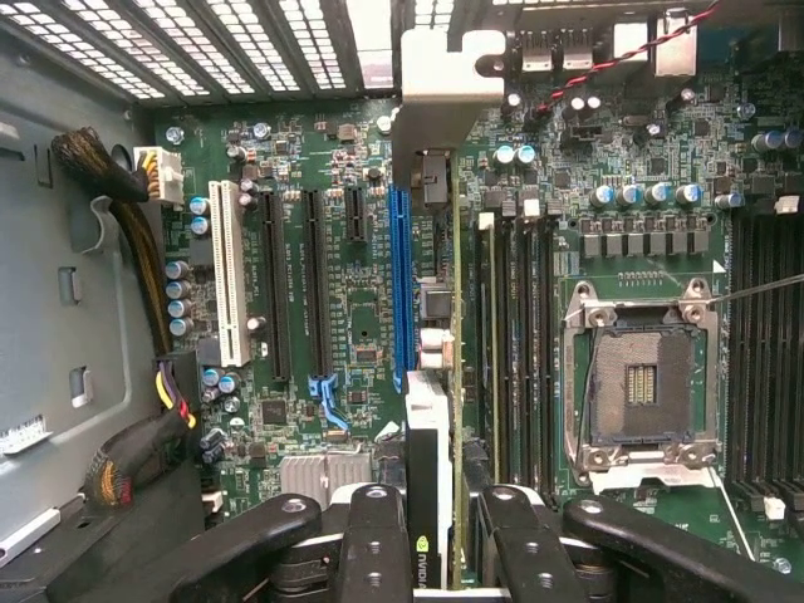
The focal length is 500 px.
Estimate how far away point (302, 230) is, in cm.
23.8
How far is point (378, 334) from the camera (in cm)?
24.3
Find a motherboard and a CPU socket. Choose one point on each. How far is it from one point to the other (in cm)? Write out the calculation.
Motherboard: pixel (612, 212), depth ~ 23.6 cm
CPU socket: pixel (637, 358), depth ~ 24.1 cm
Offset in the image plane ~ 7.2 cm
Depth offset = 24.1 - 23.6 = 0.5 cm
Total distance = sqrt(offset in the image plane**2 + depth offset**2) = sqrt(7.2**2 + 0.5**2) = 7.2 cm
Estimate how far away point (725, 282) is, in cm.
23.9
